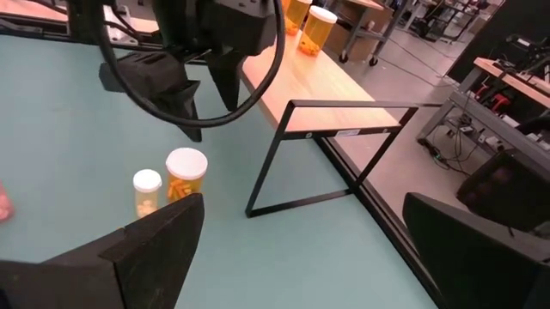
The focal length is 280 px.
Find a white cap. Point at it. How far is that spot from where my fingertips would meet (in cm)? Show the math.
Where the fingertips would meet: at (303, 203), depth ≈ 10.9 cm
White cap: at (186, 161), depth ≈ 31.5 cm
Forward = object depth − fingertip depth = 31.5 − 10.9 = 20.6 cm
Right of the fingertips ≈ -11.3 cm
Down from the fingertips ≈ -1.2 cm
Straight-line distance = √(forward² + right² + down²) = √(20.6² + (-11.3)² + (-1.2)²) = 23.5 cm
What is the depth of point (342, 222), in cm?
41.7
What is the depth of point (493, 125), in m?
2.17
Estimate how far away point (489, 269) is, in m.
0.07
